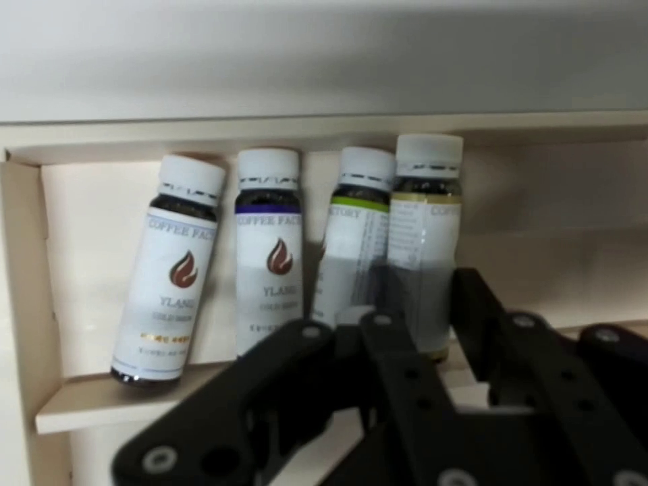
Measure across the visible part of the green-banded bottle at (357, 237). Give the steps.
Real span ≈ 2.2 cm
Edges: (325, 232), (386, 243)
Apparent span = √((386 - 325)² + (243 - 232)²) = 62 px
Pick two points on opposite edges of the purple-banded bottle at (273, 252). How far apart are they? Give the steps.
Real span ≈ 2.3 cm
Edges: (235, 253), (301, 252)
Apparent span = √((301 - 235)² + (253 - 252)²) = 66 px
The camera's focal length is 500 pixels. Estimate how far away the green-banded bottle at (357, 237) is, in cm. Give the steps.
Distance = focal length × real span / apparent span = 500 × 2.2 / 62 = 17.7 cm
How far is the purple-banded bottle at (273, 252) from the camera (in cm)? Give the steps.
Distance = focal length × real span / apparent span = 500 × 2.3 / 66 = 17.4 cm
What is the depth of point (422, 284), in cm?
15.7
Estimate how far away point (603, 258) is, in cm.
21.3
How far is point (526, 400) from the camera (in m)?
0.10
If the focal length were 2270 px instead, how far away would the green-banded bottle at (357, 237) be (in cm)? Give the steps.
Distance = focal length × real span / apparent span = 2270 × 2.2 / 62 = 80.5 cm
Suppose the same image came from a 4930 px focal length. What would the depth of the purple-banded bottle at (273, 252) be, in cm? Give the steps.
Distance = focal length × real span / apparent span = 4930 × 2.3 / 66 = 171.8 cm
